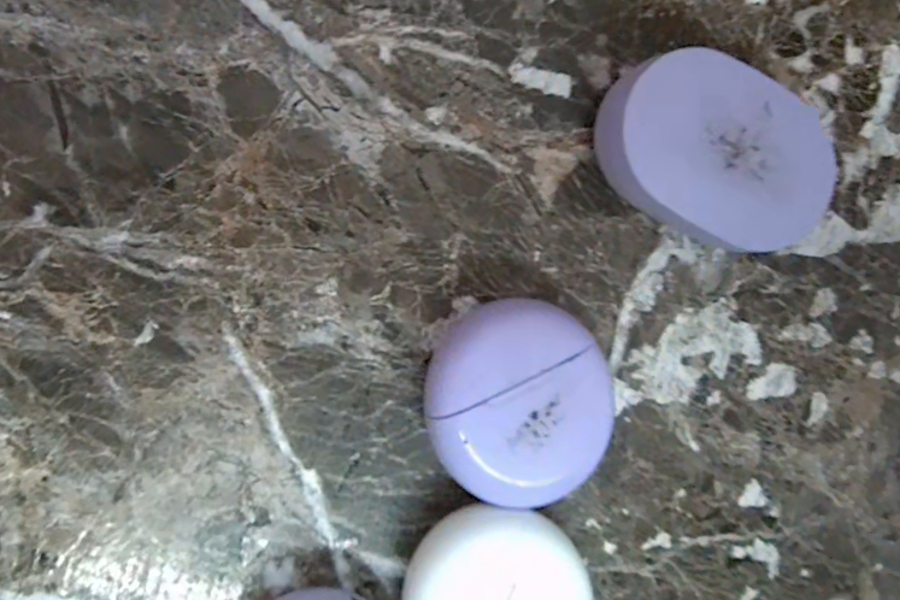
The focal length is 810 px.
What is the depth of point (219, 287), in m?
0.214
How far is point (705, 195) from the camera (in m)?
0.200
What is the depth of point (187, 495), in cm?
21.3
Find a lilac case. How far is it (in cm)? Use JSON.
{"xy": [516, 384], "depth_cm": 20.0}
